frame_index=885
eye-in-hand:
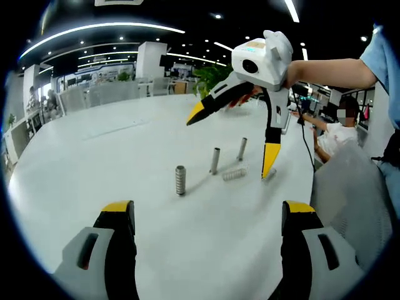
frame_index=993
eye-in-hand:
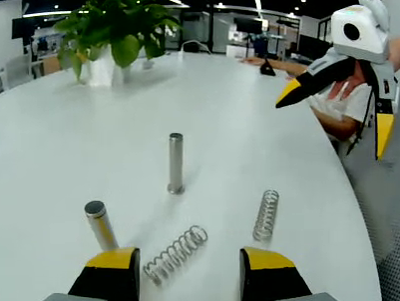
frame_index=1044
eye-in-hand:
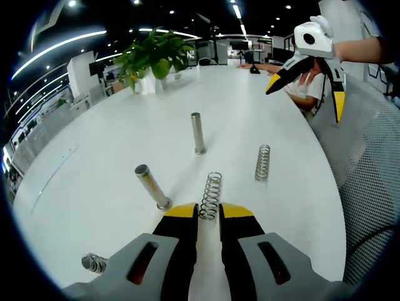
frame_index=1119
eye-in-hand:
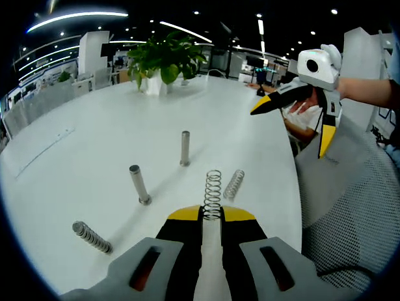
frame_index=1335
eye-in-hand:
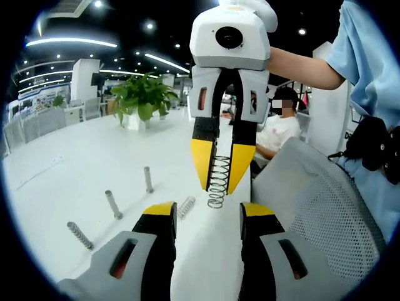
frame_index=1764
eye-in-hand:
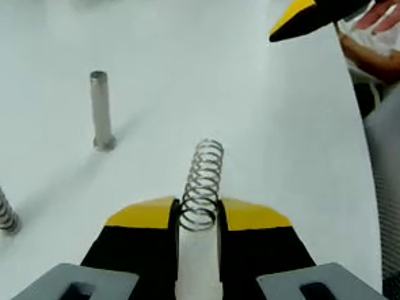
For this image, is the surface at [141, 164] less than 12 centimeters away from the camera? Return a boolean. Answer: False
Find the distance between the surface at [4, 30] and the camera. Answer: 33.0 centimeters.
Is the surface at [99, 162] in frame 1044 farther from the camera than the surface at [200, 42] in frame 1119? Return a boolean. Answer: False
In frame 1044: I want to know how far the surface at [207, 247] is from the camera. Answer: 9.0 centimeters.
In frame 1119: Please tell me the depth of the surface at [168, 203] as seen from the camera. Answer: 16.4 centimeters.
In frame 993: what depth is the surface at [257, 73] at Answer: 91.0 centimeters.
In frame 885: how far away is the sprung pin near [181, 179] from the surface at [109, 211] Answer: 12.6 centimeters.
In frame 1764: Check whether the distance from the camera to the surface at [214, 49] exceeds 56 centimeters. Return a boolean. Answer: False
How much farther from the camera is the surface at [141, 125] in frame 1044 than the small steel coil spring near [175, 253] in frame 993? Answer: 14.4 centimeters.
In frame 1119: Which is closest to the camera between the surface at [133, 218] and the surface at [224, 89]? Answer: The surface at [133, 218].
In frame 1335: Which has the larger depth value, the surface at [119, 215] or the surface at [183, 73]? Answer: The surface at [183, 73].
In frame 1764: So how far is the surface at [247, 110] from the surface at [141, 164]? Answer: 11.6 centimeters.
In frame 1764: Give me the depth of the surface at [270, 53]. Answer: 36.9 centimeters.
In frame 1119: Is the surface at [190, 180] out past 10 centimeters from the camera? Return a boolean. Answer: True
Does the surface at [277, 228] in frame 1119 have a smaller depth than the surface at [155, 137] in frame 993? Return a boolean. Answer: True
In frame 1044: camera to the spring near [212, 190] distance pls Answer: 13.8 centimeters.
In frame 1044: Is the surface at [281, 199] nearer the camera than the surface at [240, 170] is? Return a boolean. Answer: True
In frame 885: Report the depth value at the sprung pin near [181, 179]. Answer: 18.8 centimeters.
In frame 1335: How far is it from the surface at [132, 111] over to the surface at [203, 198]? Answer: 55.1 centimeters.
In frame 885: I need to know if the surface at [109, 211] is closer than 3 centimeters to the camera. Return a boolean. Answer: False
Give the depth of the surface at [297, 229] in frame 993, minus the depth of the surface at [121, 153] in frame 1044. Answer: -4.2 centimeters.
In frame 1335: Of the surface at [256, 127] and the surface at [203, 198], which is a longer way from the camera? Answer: The surface at [203, 198].
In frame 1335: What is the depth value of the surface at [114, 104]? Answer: 58.7 centimeters.
